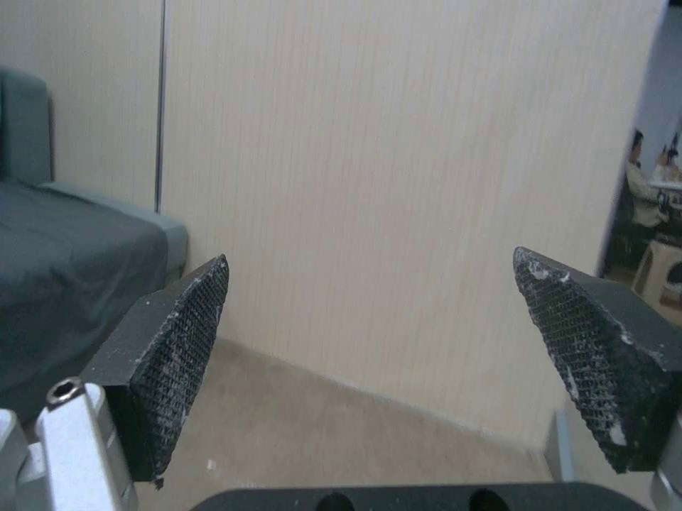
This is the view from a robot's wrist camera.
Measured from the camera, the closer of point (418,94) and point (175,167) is point (418,94).
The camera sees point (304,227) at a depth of 41 inches.
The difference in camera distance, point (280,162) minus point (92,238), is 7 inches.
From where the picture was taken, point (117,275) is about 34 inches away.
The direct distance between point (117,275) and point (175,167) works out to 14 inches.
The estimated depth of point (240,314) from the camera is 45 inches.
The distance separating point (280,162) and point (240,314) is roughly 16 inches.
